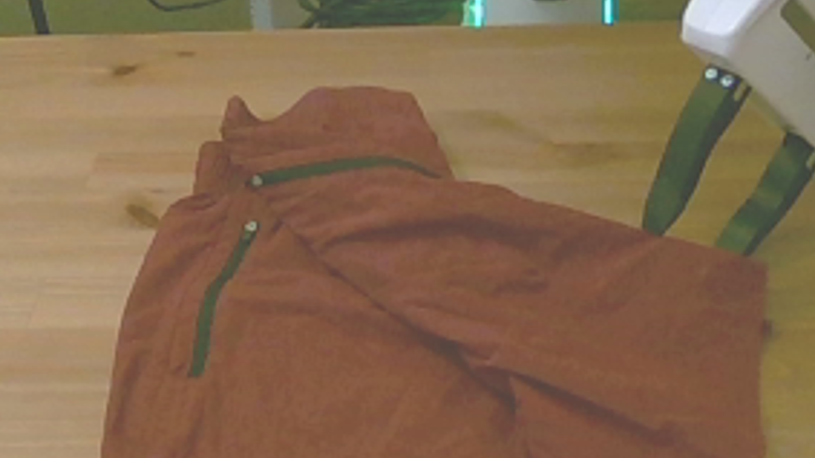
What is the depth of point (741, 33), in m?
0.61
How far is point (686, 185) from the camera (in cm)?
64.1
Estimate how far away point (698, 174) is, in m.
0.64
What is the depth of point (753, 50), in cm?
61.9
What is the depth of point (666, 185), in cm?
65.1
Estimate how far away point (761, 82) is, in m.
0.64
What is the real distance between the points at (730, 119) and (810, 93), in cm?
6.3
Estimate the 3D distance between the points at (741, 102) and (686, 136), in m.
0.04
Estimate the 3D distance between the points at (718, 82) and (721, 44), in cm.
3.4
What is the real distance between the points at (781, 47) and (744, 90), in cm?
3.2
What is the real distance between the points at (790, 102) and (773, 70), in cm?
3.3
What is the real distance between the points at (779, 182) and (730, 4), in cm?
15.1
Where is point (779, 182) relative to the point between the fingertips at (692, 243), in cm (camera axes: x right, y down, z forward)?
6.0, -3.5, 2.2
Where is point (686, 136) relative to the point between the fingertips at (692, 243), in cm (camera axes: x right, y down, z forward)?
-1.3, -6.5, -3.4
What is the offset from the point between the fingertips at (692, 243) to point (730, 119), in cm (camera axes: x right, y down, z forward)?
1.0, -7.5, -4.1
